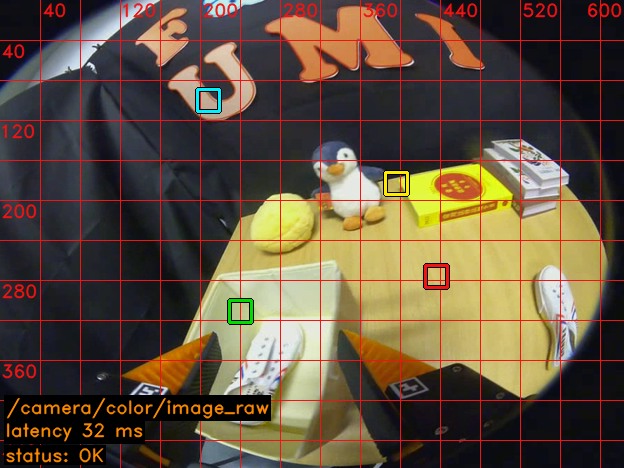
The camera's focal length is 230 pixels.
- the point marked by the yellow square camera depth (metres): 0.671
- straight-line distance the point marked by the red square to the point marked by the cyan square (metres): 0.886
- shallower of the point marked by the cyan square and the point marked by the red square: point marked by the red square
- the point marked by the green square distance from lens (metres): 0.354
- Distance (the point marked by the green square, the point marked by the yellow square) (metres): 0.597
